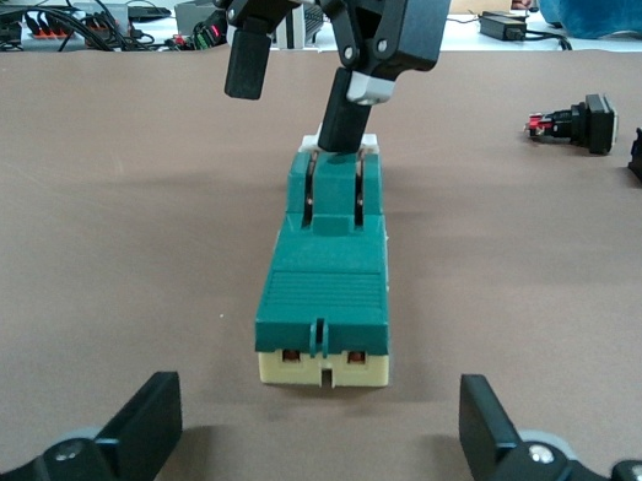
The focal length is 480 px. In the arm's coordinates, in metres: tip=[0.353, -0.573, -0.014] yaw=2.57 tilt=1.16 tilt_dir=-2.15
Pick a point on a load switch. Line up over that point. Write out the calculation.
Load switch: pixel (323, 279)
Where the gripper would land: (320, 401)
Offset right in the image ≈ 0.001 m
Offset up in the image ≈ 0.022 m
Image right, in the arm's axes = (cos(yaw), sin(yaw)) = (cos(2.57), sin(2.57)) = (-0.841, 0.541)
Image up, in the arm's axes = (-sin(yaw), cos(yaw)) = (-0.541, -0.841)
Move = offset right · image right + offset up · image up = 0.001 · (-0.841, 0.541) + 0.022 · (-0.541, -0.841) = (-0.013, -0.018) m
Target = tip + move = (0.353, -0.573) + (-0.013, -0.018) = (0.340, -0.591) m
Length of the move = √((-0.013)² + (-0.018)²) = 0.022 m
Lined up before moving (within 0.02 m)? 0.022 ≥ 0.02, so no
